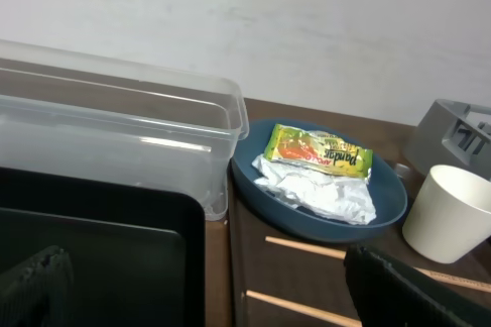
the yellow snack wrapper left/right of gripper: right
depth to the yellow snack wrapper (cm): 44.0
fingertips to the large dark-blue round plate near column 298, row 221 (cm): 23.6
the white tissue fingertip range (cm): 31.4
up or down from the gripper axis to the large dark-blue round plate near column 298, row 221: down
